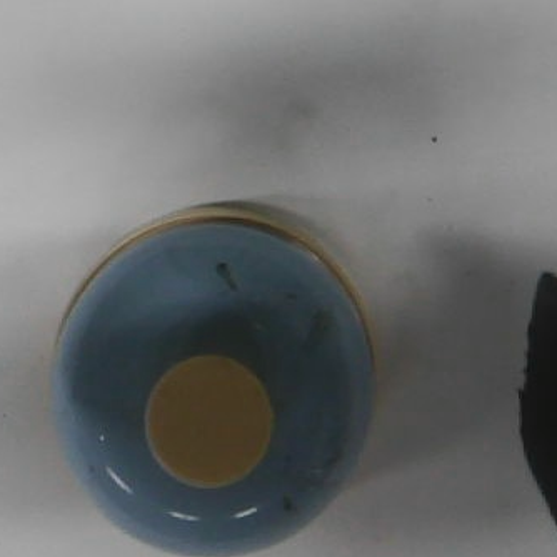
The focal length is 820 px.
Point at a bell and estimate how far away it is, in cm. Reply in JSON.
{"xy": [212, 402], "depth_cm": 13.3}
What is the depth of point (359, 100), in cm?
17.7
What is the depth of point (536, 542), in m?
0.173
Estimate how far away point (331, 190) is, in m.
0.176
